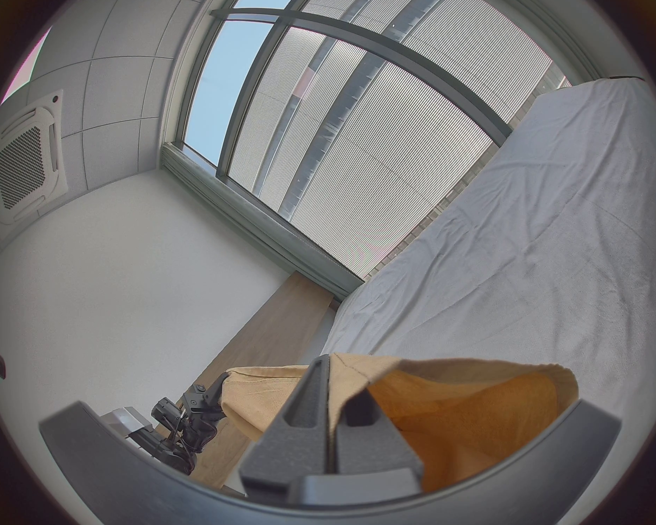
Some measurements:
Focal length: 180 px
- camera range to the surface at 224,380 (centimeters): 25.3
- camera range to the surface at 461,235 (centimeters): 57.9
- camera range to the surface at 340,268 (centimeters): 137.0
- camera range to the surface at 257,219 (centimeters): 136.0
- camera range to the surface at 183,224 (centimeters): 129.3
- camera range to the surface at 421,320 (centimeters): 50.4
